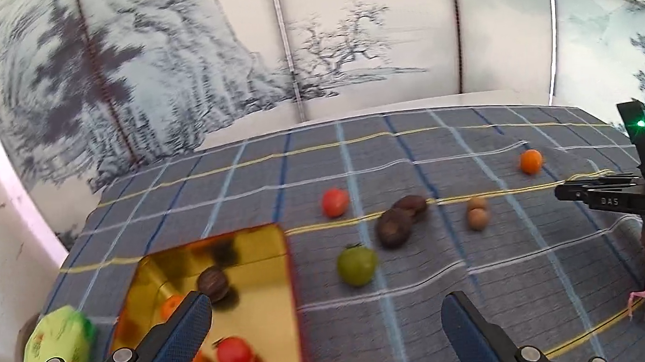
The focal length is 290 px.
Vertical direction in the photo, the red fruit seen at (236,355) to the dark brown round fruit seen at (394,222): up.
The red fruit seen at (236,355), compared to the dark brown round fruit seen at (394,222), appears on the left side in the image.
